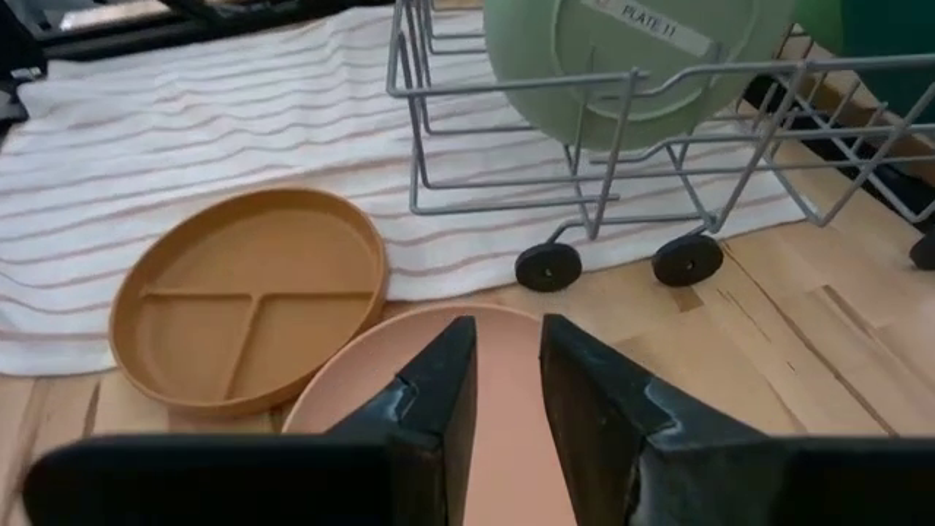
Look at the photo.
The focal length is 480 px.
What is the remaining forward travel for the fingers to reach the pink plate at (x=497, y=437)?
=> 127 millimetres
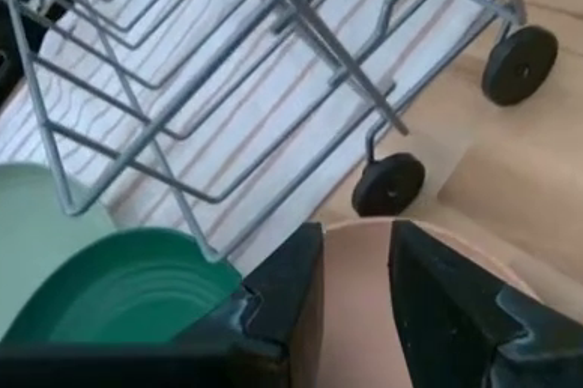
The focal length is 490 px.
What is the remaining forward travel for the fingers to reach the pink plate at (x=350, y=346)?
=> 125 millimetres
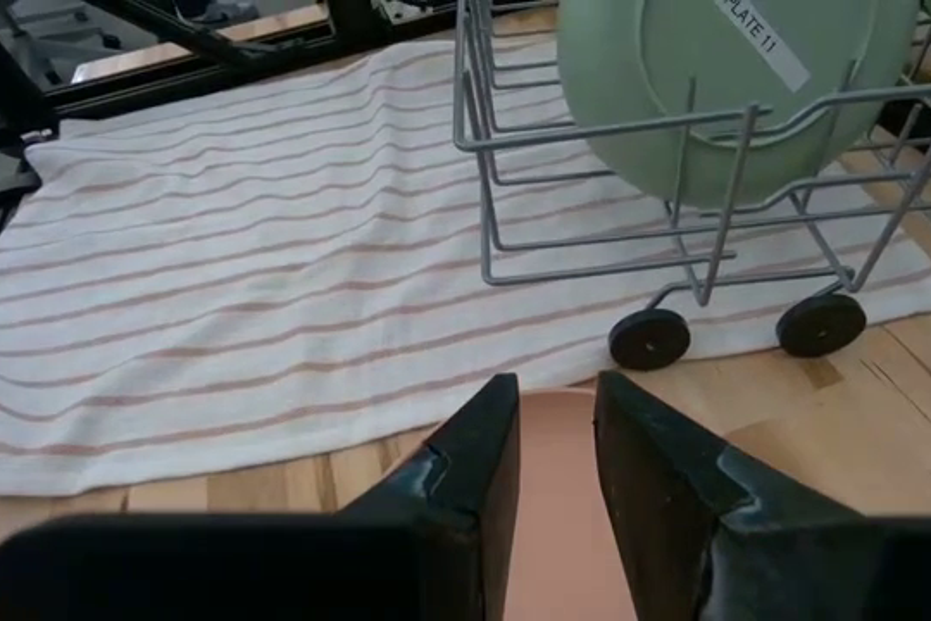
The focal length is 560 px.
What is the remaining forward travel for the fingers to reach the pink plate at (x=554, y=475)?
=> 151 millimetres
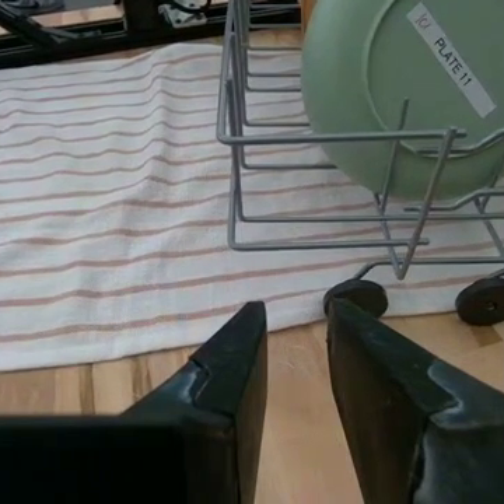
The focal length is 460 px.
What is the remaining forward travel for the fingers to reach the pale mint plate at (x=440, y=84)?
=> 234 millimetres
